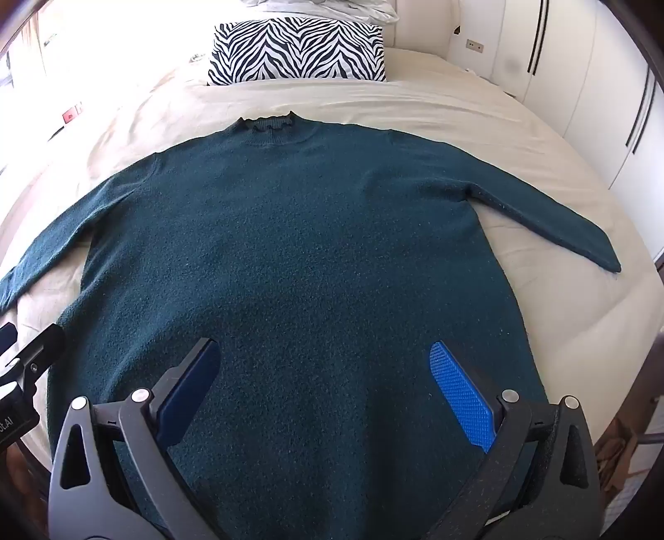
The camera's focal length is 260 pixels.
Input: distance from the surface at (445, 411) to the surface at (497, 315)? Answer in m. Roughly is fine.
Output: 0.10 m
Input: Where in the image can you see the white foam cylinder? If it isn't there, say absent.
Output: absent
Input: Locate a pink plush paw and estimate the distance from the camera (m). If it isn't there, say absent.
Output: absent
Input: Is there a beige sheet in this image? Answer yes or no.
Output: Yes
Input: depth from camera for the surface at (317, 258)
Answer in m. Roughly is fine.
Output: 0.22 m
